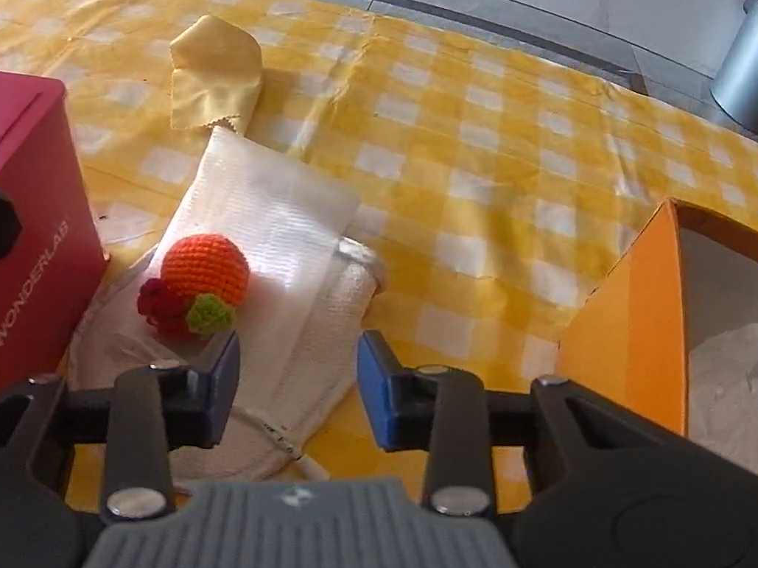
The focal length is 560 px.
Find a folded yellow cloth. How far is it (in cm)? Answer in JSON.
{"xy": [217, 77], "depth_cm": 37.7}
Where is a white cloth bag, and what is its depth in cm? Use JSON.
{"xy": [280, 210], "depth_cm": 28.6}
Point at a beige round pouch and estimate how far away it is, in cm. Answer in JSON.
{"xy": [280, 423], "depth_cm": 22.9}
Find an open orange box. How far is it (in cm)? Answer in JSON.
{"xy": [633, 306], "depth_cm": 19.5}
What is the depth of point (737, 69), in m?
1.162
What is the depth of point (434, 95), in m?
0.406
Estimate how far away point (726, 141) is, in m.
0.424
